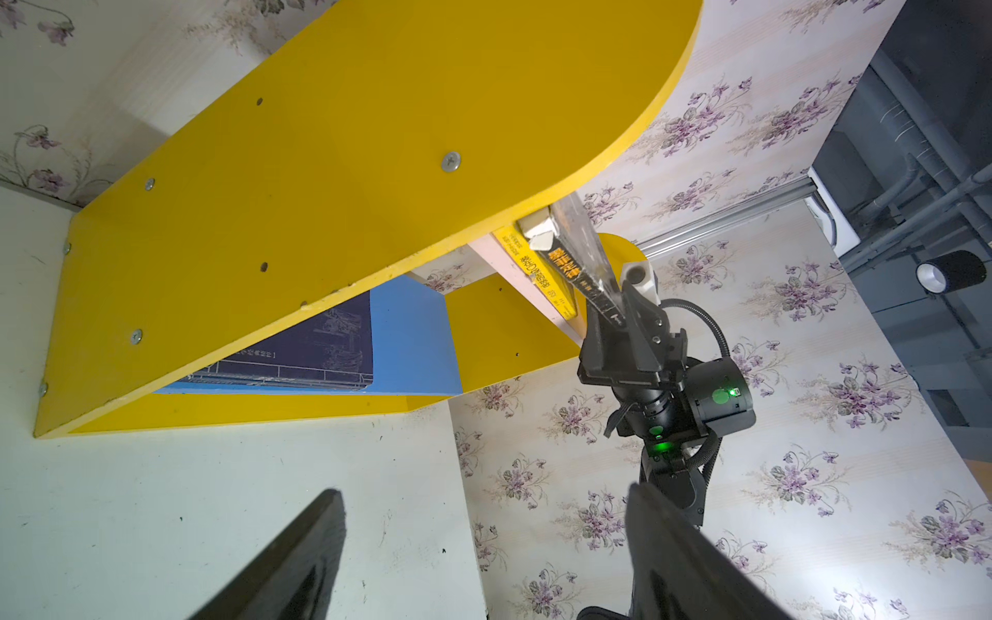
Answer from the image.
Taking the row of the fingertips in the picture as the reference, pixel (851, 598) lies below it.
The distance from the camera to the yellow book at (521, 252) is 8 in.
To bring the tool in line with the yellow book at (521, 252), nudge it right.
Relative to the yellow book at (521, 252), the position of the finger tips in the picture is lower.
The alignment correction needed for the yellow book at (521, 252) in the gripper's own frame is 1 in right and 1 in up.
